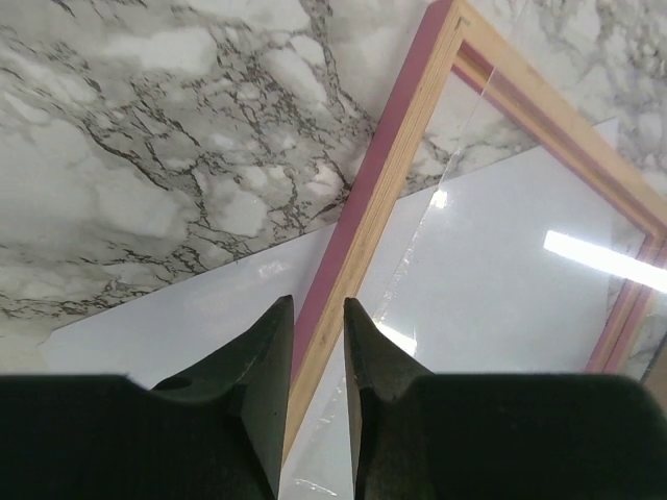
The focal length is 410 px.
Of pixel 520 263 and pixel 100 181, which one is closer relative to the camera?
pixel 100 181

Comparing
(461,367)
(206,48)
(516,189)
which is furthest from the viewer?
(461,367)

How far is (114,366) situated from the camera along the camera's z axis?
0.18m

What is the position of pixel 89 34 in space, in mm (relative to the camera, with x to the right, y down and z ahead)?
(-91, -81, 148)

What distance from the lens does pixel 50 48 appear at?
5.66 inches

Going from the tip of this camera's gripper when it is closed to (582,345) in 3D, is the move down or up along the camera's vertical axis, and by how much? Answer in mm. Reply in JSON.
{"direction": "down", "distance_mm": 64}

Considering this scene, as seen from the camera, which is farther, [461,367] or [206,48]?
[461,367]

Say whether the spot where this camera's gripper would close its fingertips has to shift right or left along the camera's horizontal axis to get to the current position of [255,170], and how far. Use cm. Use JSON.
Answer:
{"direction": "left", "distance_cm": 3.1}

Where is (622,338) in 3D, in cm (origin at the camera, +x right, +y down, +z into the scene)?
(28.9, 8.4, 40.8)

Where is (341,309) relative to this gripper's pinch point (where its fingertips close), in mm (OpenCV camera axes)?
(9, 9, 59)

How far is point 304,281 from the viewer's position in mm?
218

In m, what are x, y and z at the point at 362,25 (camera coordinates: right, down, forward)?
(0.012, -0.111, 0.196)

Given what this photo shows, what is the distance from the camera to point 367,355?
91mm

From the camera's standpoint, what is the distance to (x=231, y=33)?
17.0 centimetres

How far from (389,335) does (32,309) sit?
0.603ft

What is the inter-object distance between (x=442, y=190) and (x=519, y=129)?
0.07 m

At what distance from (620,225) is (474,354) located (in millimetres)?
183

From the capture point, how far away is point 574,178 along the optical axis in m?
0.30

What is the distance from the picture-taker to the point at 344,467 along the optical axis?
0.27 m

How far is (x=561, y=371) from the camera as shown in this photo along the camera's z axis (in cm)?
36.6

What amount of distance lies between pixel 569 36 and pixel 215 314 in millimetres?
281

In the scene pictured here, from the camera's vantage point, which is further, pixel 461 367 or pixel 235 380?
pixel 461 367

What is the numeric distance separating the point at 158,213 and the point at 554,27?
10.36 inches

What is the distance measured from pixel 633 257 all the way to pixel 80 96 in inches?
17.39

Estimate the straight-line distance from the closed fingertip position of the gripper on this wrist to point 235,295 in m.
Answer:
0.07

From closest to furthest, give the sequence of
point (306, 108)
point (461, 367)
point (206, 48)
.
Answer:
point (206, 48), point (306, 108), point (461, 367)

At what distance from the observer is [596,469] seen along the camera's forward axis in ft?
0.10
